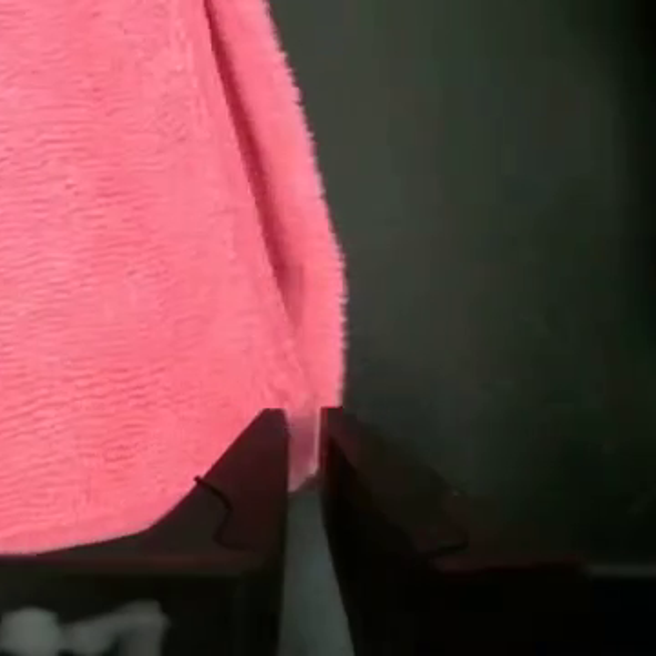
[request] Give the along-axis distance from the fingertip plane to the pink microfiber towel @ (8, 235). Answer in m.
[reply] 0.029
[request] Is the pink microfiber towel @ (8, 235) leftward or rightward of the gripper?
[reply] left
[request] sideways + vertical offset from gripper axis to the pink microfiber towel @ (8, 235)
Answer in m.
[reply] left 0.061 and up 0.031
